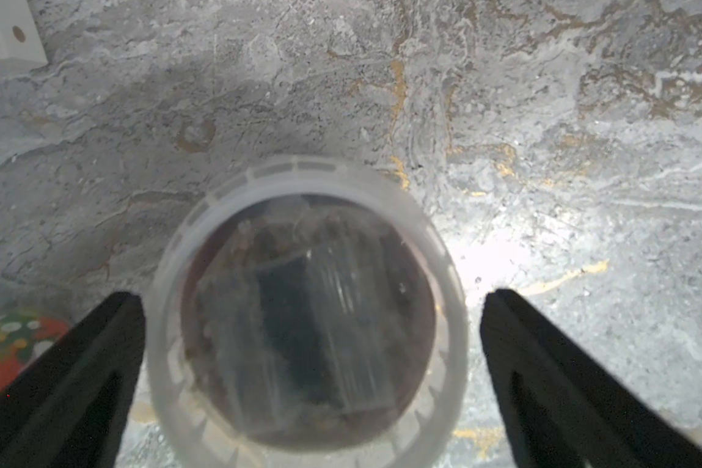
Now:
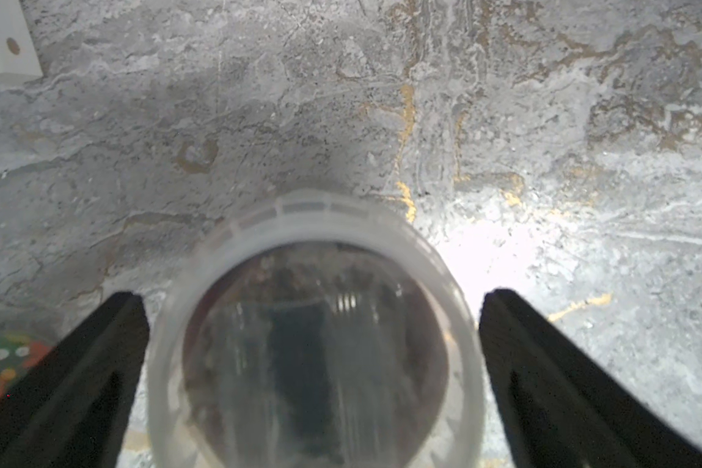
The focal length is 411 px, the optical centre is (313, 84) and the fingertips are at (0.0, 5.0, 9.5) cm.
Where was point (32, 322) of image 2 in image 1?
[42, 299]
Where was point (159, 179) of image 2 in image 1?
[160, 159]
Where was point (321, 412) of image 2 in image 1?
[315, 360]
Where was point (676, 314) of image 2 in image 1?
[673, 281]
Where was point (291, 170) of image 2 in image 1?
[286, 147]
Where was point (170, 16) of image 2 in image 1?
[166, 2]
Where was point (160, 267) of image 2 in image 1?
[163, 243]
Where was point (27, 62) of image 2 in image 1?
[32, 49]
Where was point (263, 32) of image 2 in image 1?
[255, 15]
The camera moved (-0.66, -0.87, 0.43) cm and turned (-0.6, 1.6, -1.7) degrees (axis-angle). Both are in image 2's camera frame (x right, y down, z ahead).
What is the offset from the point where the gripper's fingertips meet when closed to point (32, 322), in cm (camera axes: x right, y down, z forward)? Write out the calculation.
In image 1: (42, 299)
Lens distortion: small
Without the rotation = (42, 299) rotated by (0.6, -1.6, 1.7) degrees = (20, 289)
Parallax in y = 289 − 322 = -33 px
Pixels from centre = 289 − 84 = 205 px
Depth = (focal length × move down − pixels from centre × move ahead) / parallax = (411 × (-0.87) − 205 × 0.43) / (-33) = (-357.57 − 88.15) / (-33) = -445.72 / (-33) = 13.5 cm
Right of the camera ≈ -9.3 cm
Down from the camera ≈ 7.4 cm
From the fingertips = (right, down, depth) − fingertips = (-9.3, 7.4, 13.5) − (0.0, 5.0, 9.5) = (-9.3, 2.4, 4.0) cm
Would closing now pinch that exact spot? no
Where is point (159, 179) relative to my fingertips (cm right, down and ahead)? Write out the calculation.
In image 1: (160, 159)
Lens distortion: small
Without the rotation = (160, 159) rotated by (0.6, -1.6, 1.7) degrees = (145, 151)
Parallax in y = 151 − 179 = -28 px
Pixels from centre = 151 − 84 = 67 px
Depth = (focal length × move down − pixels from centre × move ahead) / parallax = (411 × (-0.87) − 67 × 0.43) / (-28) = (-357.57 − 28.81) / (-28) = -386.38 / (-28) = 13.8 cm
Right of the camera ≈ -5.2 cm
Down from the camera ≈ 3.0 cm
From the fingertips = (right, down, depth) − fingertips = (-5.2, 3.0, 13.8) − (0.0, 5.0, 9.5) = (-5.2, -2.0, 4.3) cm
Would closing now pinch that exact spot? no
